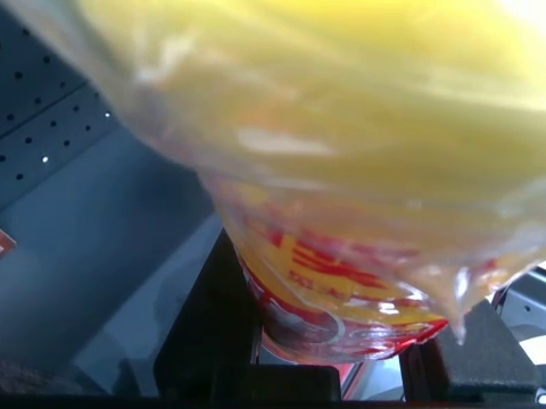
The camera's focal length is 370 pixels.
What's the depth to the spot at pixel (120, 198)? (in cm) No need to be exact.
33 centimeters
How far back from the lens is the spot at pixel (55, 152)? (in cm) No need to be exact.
33 centimeters
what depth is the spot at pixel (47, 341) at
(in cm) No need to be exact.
26 centimeters
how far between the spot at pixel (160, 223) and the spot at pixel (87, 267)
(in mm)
63 millimeters
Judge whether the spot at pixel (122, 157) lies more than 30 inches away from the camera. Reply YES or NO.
NO
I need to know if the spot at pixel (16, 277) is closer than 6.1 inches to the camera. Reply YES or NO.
NO
